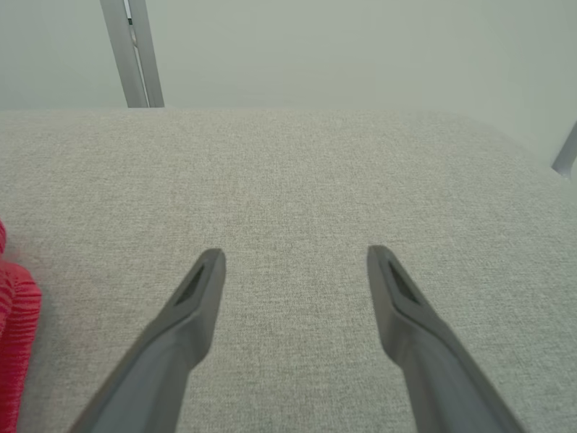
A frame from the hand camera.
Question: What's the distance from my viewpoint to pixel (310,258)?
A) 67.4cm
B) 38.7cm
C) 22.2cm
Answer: C

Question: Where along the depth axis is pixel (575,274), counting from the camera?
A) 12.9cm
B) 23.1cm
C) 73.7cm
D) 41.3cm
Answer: B

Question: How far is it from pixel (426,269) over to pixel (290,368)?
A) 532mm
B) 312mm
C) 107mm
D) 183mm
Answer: C

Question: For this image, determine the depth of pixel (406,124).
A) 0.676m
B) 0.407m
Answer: B

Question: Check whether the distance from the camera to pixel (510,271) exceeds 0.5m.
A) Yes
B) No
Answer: B

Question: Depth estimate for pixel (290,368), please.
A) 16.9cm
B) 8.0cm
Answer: A

